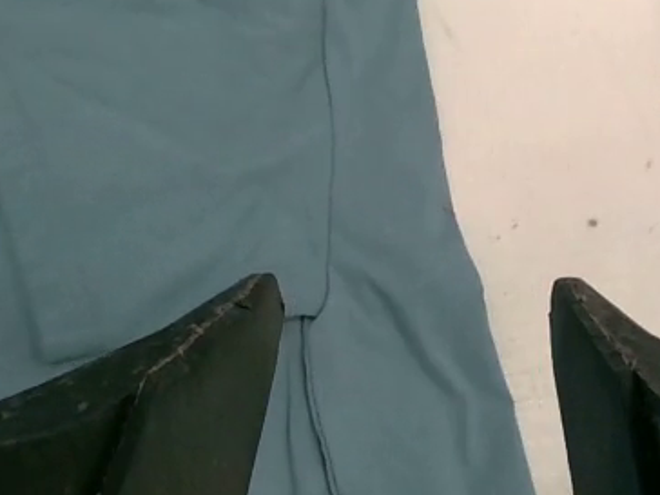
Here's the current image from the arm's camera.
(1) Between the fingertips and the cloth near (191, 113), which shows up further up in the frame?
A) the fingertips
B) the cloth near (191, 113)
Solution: B)
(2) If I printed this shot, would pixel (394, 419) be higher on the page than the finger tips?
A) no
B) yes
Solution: A)
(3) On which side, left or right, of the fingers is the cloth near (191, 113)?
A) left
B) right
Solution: A)
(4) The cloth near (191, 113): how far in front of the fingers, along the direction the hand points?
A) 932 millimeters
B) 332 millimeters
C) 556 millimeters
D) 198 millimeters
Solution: D)
